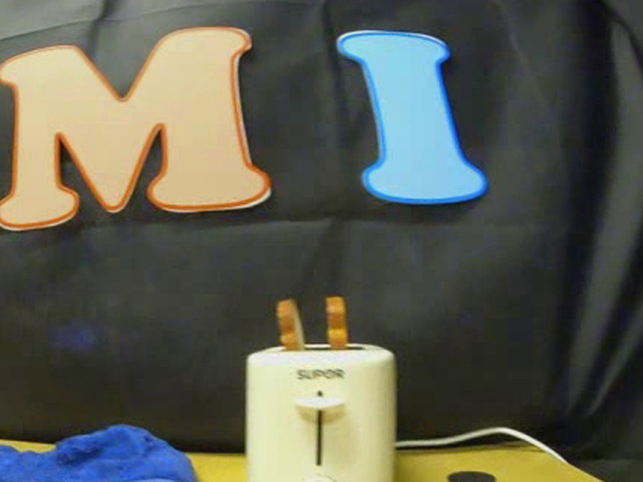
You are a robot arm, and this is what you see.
100 centimetres: is the surface at (598, 467) farther than that from the camera? Yes or no? no
What's the distance from my viewpoint to the surface at (293, 55)? 65.0 centimetres
The surface at (190, 394) to the surface at (598, 467), how far? 62.5 centimetres
what is distance of the surface at (75, 26) to the camera 64.2 centimetres
Estimate the distance from the camera to the surface at (188, 359). 58.6 centimetres
